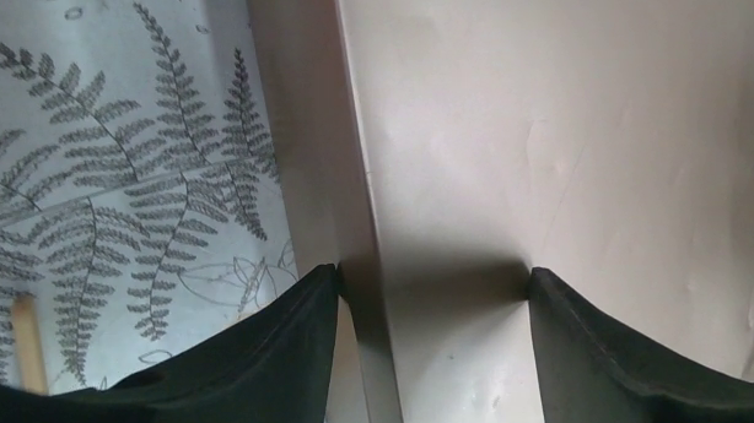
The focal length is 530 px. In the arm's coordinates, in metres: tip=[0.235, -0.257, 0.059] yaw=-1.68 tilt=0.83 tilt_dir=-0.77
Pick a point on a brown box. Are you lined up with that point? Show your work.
Brown box: at (538, 65)
Going straight down, the gripper lands at: (437, 278)
Error right in the image ≈ 0.022 m
Error up in the image ≈ 0.058 m
Image right, in the arm's axes = (cos(yaw), sin(yaw)) = (cos(-1.68), sin(-1.68)) = (-0.109, -0.994)
Image up, in the arm's axes = (-sin(yaw), cos(yaw)) = (0.994, -0.109)
Move = error right · image right + error up · image up = 0.022 · (-0.109, -0.994) + 0.058 · (0.994, -0.109) = (0.055, -0.028) m
Target = tip + move = (0.235, -0.257) + (0.055, -0.028) = (0.290, -0.285) m
Length of the move = √(0.055² + (-0.028)²) = 0.062 m
Lined up (within 0.02 m)? 0.062 ≥ 0.02, so no
